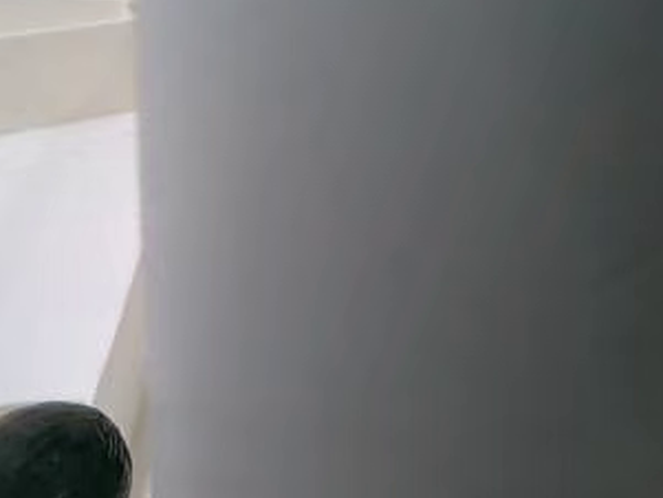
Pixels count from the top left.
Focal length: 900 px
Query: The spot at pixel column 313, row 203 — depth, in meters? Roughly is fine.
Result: around 0.04 meters
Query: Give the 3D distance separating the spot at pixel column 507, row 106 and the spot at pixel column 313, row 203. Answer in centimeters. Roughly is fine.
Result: around 1 centimeter
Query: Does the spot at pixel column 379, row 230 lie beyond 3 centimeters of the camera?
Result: yes
